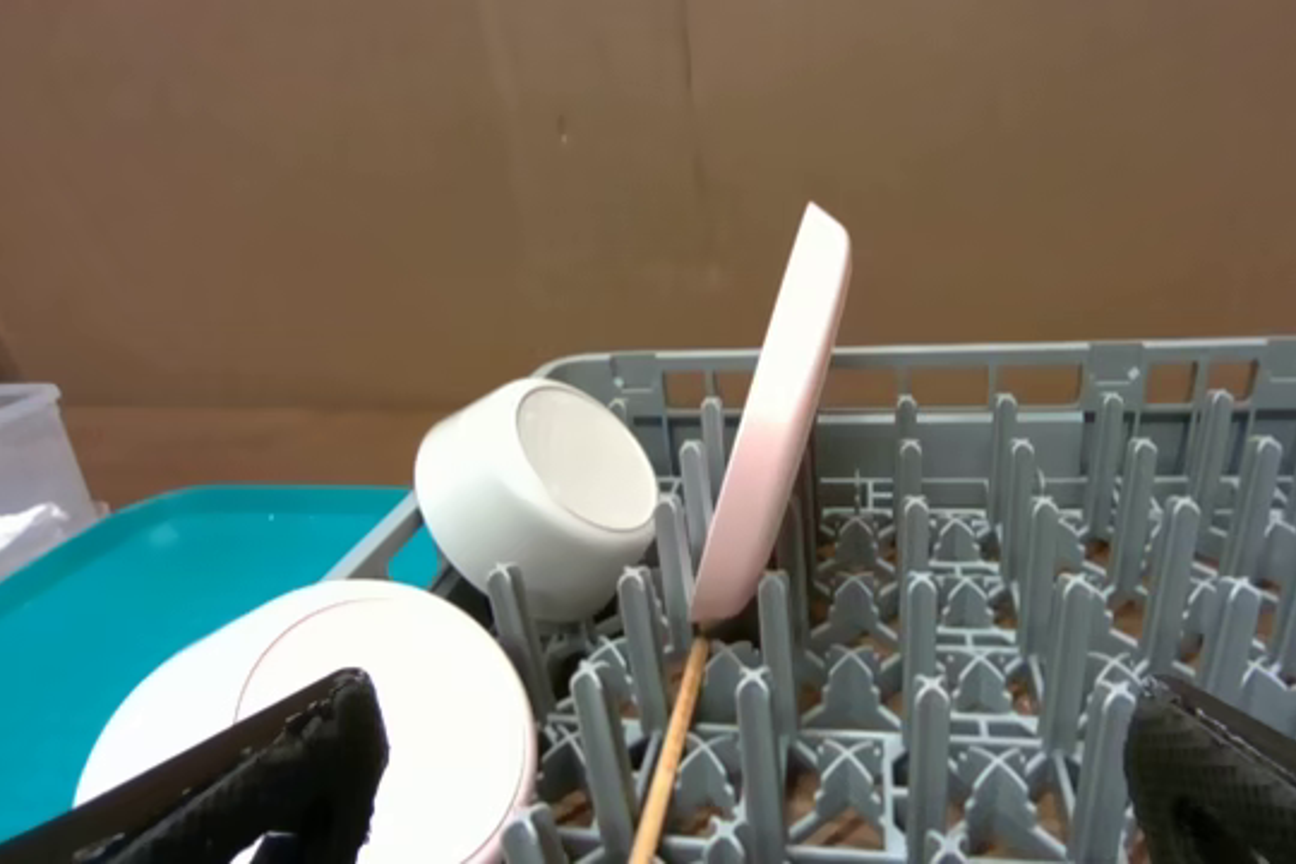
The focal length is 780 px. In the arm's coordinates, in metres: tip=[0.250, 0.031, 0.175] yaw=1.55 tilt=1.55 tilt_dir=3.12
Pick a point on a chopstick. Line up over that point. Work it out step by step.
Chopstick: at (670, 745)
Going straight down, the gripper lands: below the image
Gap right in the image ~ -0.043 m
Gap up in the image ~ 0.143 m
Image right, in the arm's axes = (cos(yaw), sin(yaw)) = (cos(1.55), sin(1.55)) = (0.021, 1.000)
Image up, in the arm's axes = (-sin(yaw), cos(yaw)) = (-1.000, 0.021)
Move = gap right * image right + gap up * image up = -0.043 * (0.021, 1.000) + 0.143 * (-1.000, 0.021) = (-0.144, -0.040) m
Target = tip + move = (0.250, 0.031) + (-0.144, -0.040) = (0.106, -0.009) m
Distance to move = sqrt((-0.144)**2 + (-0.040)**2) = 0.149 m
Lined up before moving (within 0.02 m)? 0.149 >= 0.02, so no
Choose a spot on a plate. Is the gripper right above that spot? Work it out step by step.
Plate: at (769, 433)
Going straight down, the gripper lands: below the image
Gap right in the image ~ 0.002 m
Gap up in the image ~ 0.163 m
Image right, in the arm's axes = (cos(yaw), sin(yaw)) = (cos(1.55), sin(1.55)) = (0.021, 1.000)
Image up, in the arm's axes = (-sin(yaw), cos(yaw)) = (-1.000, 0.021)
Move = gap right * image right + gap up * image up = 0.002 * (0.021, 1.000) + 0.163 * (-1.000, 0.021) = (-0.163, 0.005) m
Target = tip + move = (0.250, 0.031) + (-0.163, 0.005) = (0.087, 0.036) m
Distance to move = sqrt((-0.163)**2 + 0.005**2) = 0.163 m
Lined up (within 0.02 m)? 0.163 >= 0.02, so no
